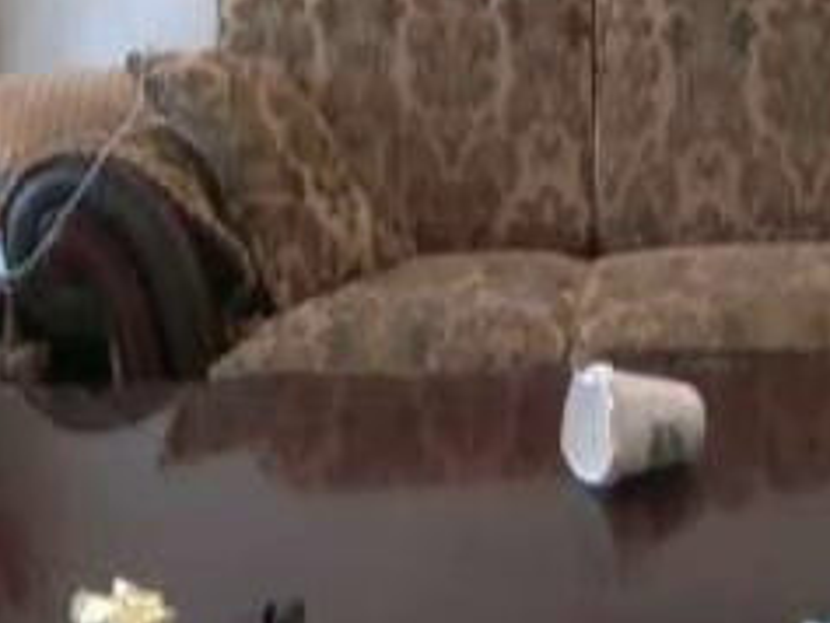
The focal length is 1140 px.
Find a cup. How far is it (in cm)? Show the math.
Location: (628, 425)
Endpoints: (566, 419), (703, 449)
Size in the image = √((703 − 566)² + (449 − 419)²) = 140 px
Actual size ≈ 10.8 cm
Depth = focal length × actual size ÷ size in the image = 1140 × 10.8 ÷ 140 = 87.9 cm
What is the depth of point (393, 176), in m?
2.100
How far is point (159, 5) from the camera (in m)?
2.496
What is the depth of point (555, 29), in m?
2.106
